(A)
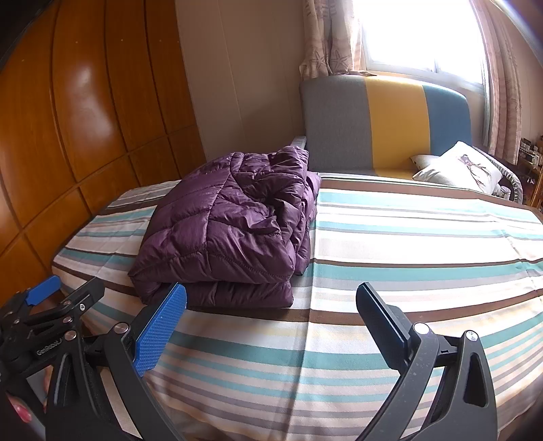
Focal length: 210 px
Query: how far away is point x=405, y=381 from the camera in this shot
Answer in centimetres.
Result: 4.1 cm
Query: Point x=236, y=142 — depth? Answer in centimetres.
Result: 161.8 cm
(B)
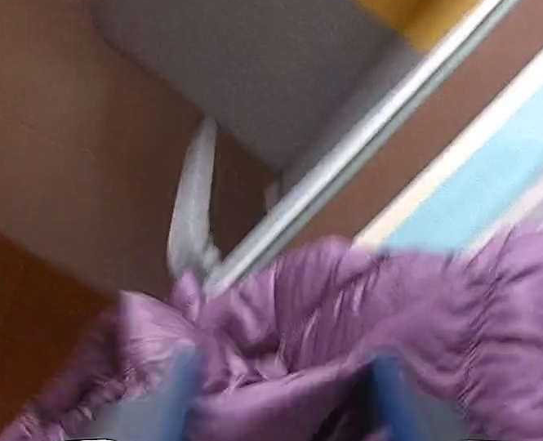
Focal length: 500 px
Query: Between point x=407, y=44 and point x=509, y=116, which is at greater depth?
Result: Point x=407, y=44
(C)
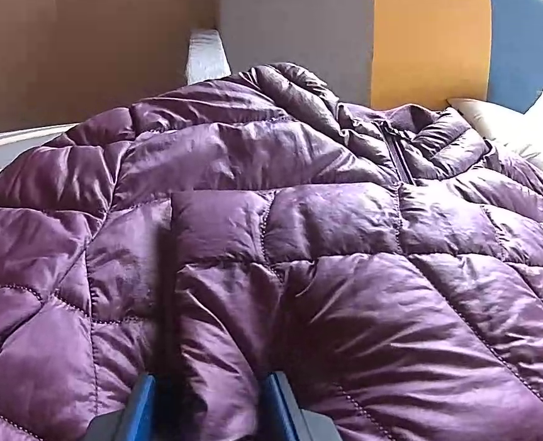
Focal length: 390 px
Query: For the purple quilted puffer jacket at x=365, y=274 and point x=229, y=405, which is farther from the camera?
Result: The purple quilted puffer jacket at x=365, y=274
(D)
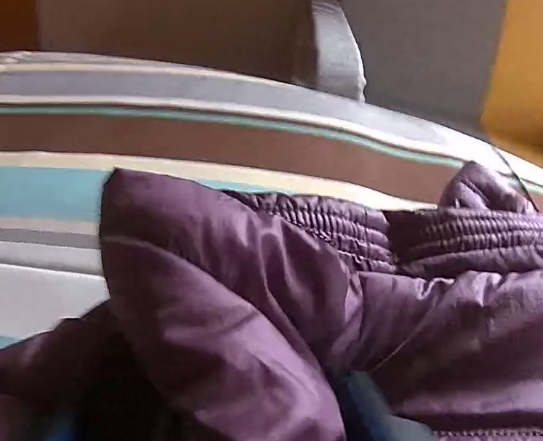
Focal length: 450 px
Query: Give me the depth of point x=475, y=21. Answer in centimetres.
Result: 85.2 cm
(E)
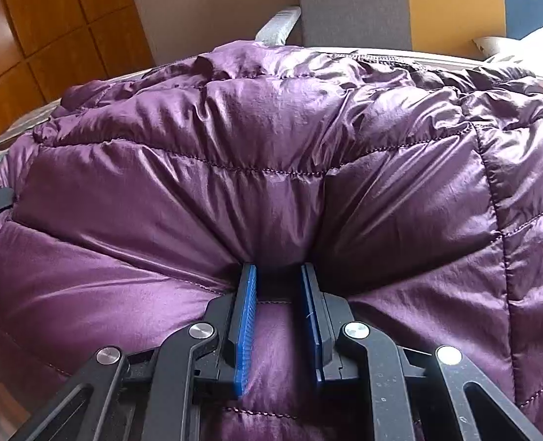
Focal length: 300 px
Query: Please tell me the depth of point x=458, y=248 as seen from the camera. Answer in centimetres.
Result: 10.1 cm
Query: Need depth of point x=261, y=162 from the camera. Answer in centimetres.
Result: 12.4 cm
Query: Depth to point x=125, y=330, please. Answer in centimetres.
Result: 10.3 cm
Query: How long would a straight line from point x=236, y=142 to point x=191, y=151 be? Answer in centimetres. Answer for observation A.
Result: 38.3 cm
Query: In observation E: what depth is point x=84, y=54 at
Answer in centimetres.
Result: 104.2 cm
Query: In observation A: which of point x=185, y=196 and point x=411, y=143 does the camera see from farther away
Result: Point x=411, y=143
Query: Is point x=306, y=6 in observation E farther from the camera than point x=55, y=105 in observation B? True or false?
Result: False
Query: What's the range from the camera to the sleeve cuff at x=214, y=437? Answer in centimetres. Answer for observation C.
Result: 8.7 cm
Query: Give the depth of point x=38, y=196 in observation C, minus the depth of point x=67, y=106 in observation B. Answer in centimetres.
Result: -120.0 cm
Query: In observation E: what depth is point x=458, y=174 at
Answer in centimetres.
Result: 10.8 cm
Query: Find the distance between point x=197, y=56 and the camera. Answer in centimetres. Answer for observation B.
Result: 96.9 cm
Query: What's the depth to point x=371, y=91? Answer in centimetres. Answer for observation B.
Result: 85.3 cm
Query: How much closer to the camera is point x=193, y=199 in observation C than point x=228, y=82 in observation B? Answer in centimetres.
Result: 81.9 cm
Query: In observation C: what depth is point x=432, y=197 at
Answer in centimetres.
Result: 19.1 cm
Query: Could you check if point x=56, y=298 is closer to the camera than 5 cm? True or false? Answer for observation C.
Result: False
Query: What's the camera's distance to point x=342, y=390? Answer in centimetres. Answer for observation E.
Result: 7.2 cm
